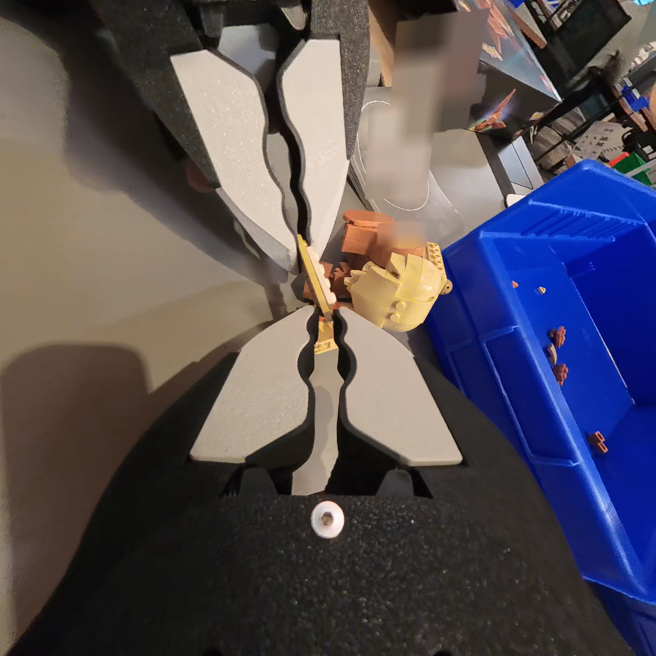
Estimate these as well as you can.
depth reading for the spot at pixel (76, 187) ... 14.3cm
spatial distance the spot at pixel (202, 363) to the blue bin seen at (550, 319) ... 33.2cm
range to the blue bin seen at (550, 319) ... 28.8cm
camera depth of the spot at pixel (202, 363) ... 14.5cm
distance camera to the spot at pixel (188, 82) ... 9.7cm
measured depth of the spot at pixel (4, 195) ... 12.8cm
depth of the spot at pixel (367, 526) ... 4.9cm
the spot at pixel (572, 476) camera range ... 14.7cm
